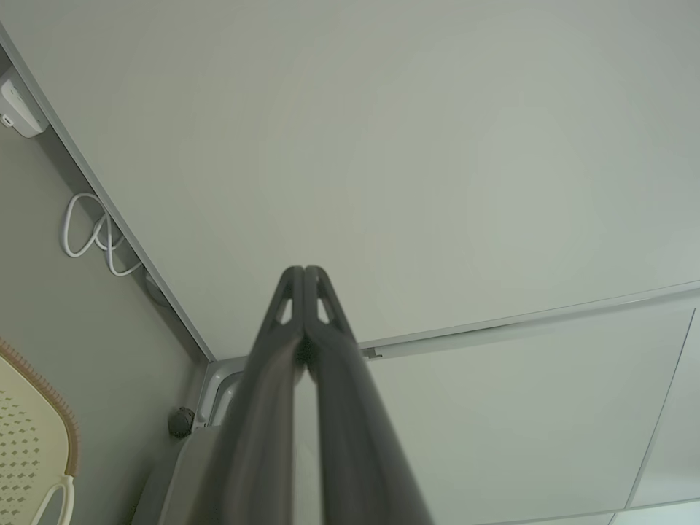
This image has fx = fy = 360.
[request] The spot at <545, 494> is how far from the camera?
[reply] 1417 millimetres.
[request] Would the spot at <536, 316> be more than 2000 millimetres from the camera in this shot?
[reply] No.
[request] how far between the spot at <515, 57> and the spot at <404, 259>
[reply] 402 millimetres.
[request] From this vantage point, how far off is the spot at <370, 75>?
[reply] 556 millimetres.
